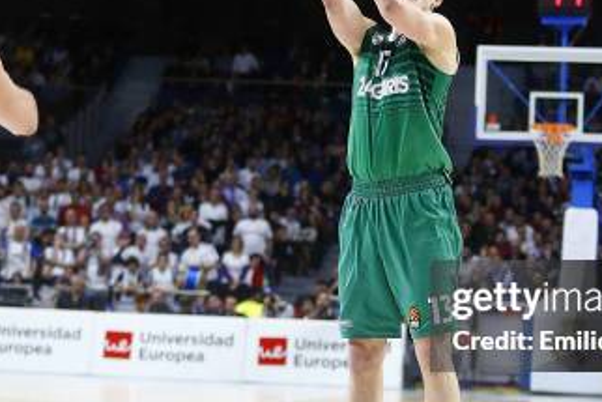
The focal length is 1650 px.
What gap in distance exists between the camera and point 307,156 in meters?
26.4

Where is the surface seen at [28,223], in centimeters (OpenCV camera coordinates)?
(-382, 31, 2324)

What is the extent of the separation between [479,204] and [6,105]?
19.5m

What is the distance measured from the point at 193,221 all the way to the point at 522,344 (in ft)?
23.5

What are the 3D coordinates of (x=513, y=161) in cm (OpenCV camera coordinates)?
(329, -61, 2553)

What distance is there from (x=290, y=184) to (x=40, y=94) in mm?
5753

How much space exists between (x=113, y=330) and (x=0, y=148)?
9.22 m

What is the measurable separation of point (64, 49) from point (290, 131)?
18.2ft

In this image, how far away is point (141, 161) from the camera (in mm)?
26321

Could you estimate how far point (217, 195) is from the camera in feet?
77.2

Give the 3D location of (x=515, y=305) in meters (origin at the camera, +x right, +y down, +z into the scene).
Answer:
(2.16, 1.06, 16.63)

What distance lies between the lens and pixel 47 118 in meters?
28.2

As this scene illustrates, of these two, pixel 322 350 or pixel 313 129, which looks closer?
pixel 322 350

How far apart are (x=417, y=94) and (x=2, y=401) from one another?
925 centimetres

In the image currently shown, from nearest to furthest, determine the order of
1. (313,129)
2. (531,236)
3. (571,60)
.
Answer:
(571,60) < (531,236) < (313,129)

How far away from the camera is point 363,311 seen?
6262mm

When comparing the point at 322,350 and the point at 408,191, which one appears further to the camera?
the point at 322,350

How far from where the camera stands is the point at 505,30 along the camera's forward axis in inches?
1210

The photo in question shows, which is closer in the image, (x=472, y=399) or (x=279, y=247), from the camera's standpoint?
(x=472, y=399)

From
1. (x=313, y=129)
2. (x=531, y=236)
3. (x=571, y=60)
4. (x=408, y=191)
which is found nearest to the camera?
(x=408, y=191)

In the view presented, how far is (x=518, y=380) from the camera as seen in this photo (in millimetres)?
19306

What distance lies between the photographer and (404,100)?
20.5ft

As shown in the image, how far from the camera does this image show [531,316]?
1649cm
